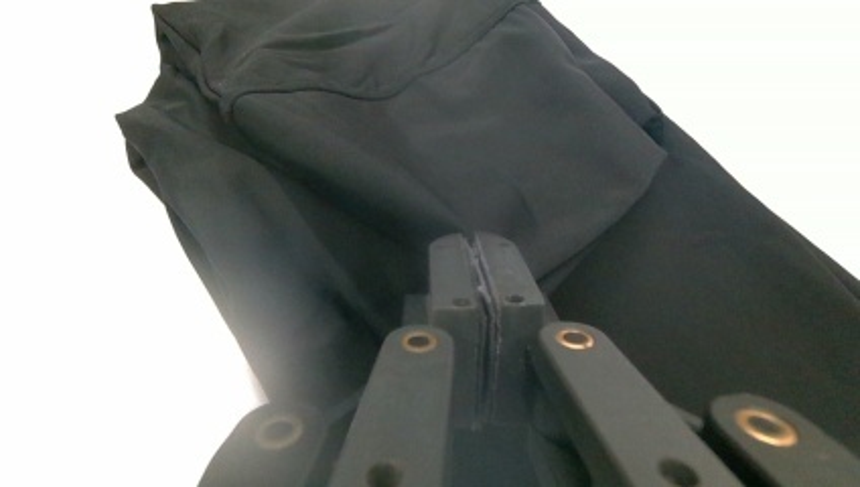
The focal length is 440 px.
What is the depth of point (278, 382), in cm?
12.2
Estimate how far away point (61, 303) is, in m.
0.155
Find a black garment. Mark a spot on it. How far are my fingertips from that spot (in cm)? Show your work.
Where the fingertips would meet: at (464, 268), depth ≈ 11.2 cm
Black garment: at (349, 128), depth ≈ 18.7 cm
Forward = object depth − fingertip depth = 18.7 − 11.2 = 7.5 cm
Right of the fingertips ≈ -4.2 cm
Down from the fingertips ≈ -5.5 cm
Distance = √(forward² + right² + down²) = √(7.5² + (-4.2)² + (-5.5)²) = 10.2 cm
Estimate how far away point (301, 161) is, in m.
0.174
